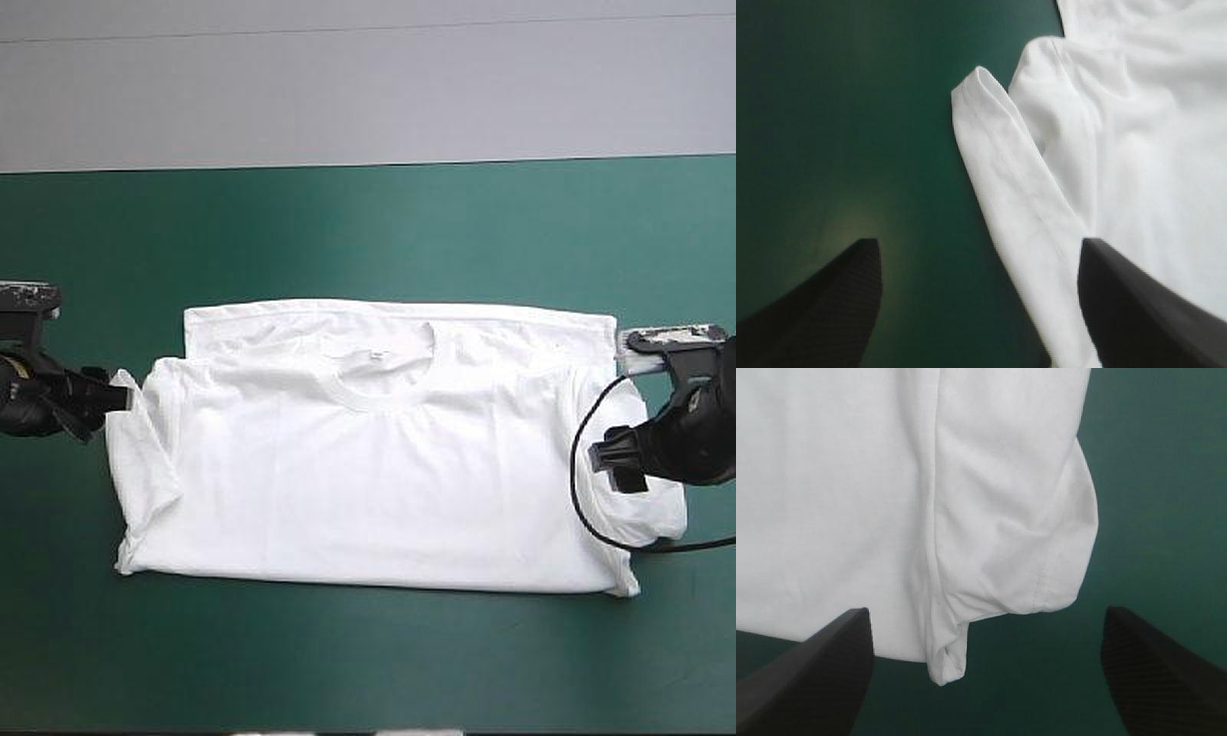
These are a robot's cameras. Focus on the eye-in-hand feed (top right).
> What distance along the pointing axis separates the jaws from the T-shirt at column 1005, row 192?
The T-shirt at column 1005, row 192: 13.3 centimetres.
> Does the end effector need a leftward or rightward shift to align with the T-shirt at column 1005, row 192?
Right, I think.
